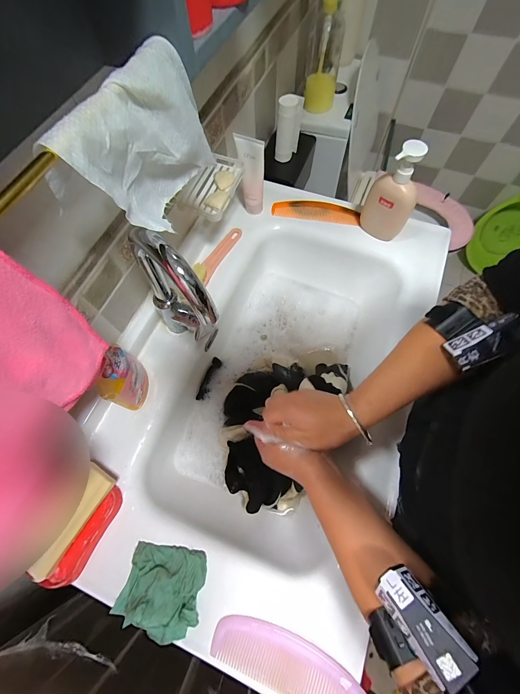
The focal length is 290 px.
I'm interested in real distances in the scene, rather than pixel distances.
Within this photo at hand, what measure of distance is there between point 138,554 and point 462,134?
1.84 meters

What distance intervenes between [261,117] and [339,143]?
269 millimetres

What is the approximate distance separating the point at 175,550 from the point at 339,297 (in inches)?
22.26

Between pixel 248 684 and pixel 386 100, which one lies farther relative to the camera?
pixel 386 100

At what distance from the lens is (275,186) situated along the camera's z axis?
2.162ft

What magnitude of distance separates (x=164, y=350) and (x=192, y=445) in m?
0.19

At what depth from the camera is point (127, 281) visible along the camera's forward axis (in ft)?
1.54

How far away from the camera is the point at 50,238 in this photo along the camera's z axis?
343 mm

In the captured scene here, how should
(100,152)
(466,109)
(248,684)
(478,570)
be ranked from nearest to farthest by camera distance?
(100,152) < (478,570) < (248,684) < (466,109)

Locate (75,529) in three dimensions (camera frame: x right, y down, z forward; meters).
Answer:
(-0.250, 0.247, 0.386)

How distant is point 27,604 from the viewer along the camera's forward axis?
0.47m

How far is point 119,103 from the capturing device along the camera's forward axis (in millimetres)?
232

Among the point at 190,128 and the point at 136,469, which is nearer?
the point at 190,128

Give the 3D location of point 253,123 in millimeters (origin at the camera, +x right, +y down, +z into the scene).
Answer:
(-16, -542, 694)

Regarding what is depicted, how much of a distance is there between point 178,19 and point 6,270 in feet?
0.84

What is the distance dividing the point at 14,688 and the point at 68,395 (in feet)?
1.12

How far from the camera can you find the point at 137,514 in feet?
1.38

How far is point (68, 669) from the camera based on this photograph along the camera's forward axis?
0.36 meters

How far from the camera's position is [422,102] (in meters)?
1.21

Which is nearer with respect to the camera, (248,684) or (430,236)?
(248,684)

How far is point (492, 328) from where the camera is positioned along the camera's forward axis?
259 millimetres

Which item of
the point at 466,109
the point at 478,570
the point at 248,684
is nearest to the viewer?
the point at 478,570

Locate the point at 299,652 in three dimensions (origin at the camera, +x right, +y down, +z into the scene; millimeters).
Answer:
(49, 374, 349)
